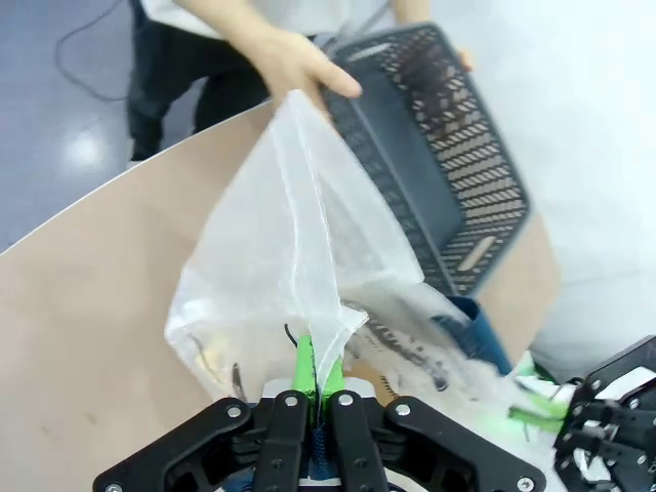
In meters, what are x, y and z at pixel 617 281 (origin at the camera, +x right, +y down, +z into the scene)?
(1.104, 0.114, 1.110)

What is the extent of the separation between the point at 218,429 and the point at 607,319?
168.5cm

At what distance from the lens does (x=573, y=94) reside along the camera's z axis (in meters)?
0.888

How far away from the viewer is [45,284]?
0.298 meters

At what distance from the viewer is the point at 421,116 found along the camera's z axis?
0.528 m

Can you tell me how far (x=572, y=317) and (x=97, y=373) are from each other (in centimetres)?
169.7

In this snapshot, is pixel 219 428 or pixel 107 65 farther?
pixel 107 65

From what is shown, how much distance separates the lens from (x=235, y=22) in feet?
0.959

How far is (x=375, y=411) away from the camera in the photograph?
10.6 centimetres

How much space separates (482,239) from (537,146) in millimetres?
856

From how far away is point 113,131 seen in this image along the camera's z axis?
1.179m

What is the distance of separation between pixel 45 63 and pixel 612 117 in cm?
202.8

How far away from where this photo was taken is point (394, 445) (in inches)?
3.85

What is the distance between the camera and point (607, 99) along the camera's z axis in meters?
0.809

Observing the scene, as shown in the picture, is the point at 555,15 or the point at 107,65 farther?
the point at 107,65

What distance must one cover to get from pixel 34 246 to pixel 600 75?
4.276 feet

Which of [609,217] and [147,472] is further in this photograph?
[609,217]

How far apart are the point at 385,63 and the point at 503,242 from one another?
0.304m

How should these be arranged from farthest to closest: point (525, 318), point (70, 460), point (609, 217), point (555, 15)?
point (609, 217)
point (555, 15)
point (525, 318)
point (70, 460)

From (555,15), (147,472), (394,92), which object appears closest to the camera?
(147,472)

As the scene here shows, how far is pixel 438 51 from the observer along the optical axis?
43.3 centimetres

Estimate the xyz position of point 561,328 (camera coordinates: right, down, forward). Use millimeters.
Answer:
(1085, 359, 1469)

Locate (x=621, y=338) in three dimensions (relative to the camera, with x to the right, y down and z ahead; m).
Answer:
(1.282, 0.381, 1.229)
